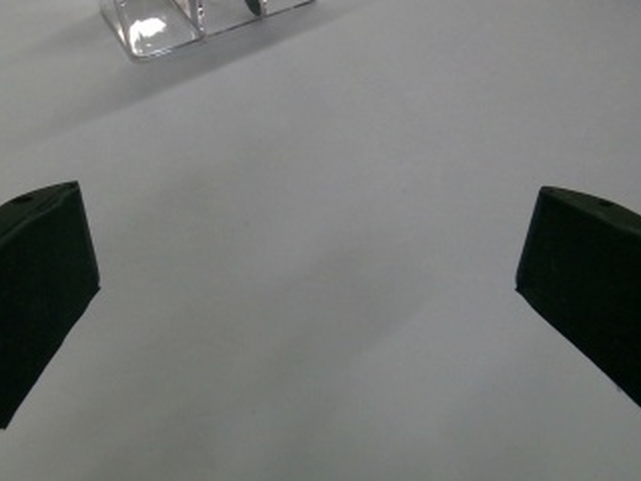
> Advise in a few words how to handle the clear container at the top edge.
Grip its wall gently; keep it level
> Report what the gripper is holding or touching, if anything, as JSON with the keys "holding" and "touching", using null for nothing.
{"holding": null, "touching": null}
> camera to the spot at pixel <395, 359> distance pls
In m, please. Leave out the unit.
0.174
> Which of the organiser at <159, 25> and the spot at pixel <529, 321> is at the front, depth-wise?
spot at pixel <529, 321>
> Between the spot at pixel <81, 129> and the organiser at <159, 25>, how far is it, in m? Leave out the unit.
0.071
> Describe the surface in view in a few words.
Plain, smooth, light grey surface
